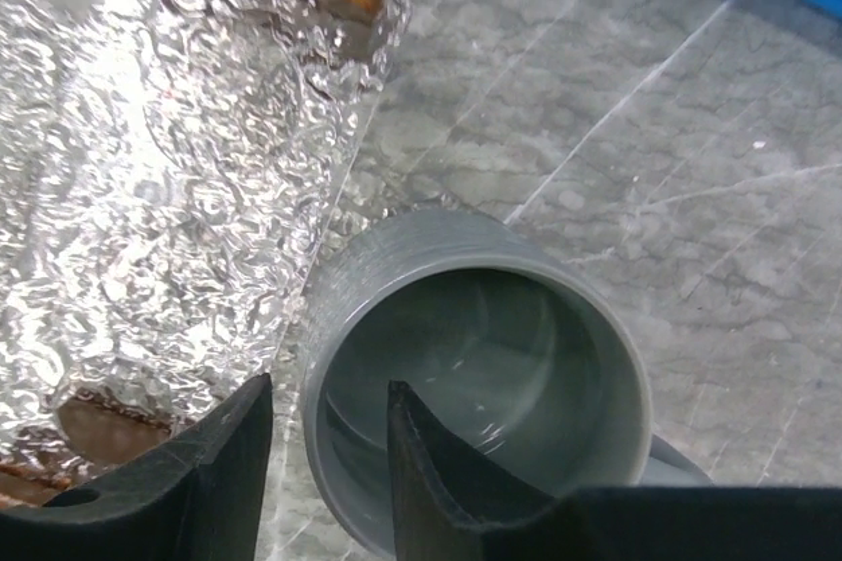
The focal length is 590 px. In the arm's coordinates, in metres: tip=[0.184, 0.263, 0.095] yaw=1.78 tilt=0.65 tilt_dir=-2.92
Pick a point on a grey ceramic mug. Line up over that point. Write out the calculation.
Grey ceramic mug: pixel (447, 310)
Spot straight below the gripper: (326, 390)
Error right in the picture ~ 0.041 m
Error up in the picture ~ 0.007 m
Picture right, in the arm's axes = (cos(yaw), sin(yaw)) = (cos(1.78), sin(1.78)) = (-0.208, 0.978)
Picture up, in the arm's axes = (-sin(yaw), cos(yaw)) = (-0.978, -0.208)
Move = error right * picture right + error up * picture up = 0.041 * (-0.208, 0.978) + 0.007 * (-0.978, -0.208) = (-0.015, 0.039) m
Target = tip + move = (0.184, 0.263) + (-0.015, 0.039) = (0.169, 0.302) m
Length of the move = sqrt((-0.015)**2 + 0.039**2) = 0.042 m
Already lined up (within 0.02 m)? 0.042 >= 0.02, so no
